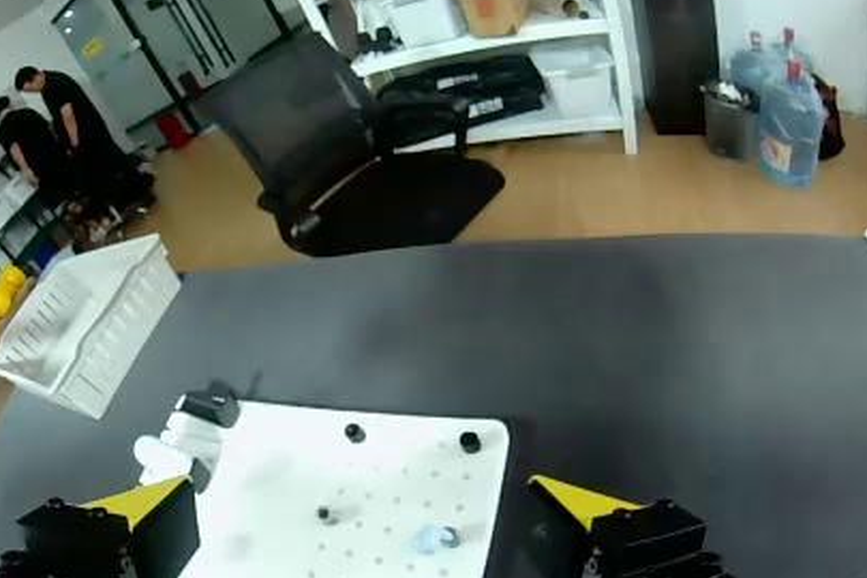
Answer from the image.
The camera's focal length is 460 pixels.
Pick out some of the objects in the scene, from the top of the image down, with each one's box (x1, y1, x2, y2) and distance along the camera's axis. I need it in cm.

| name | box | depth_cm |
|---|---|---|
| white metal shelf | [351, 15, 610, 77] | 129.8 |
| white storage bin | [529, 41, 614, 118] | 145.6 |
| white metal shelf | [400, 107, 623, 152] | 166.0 |

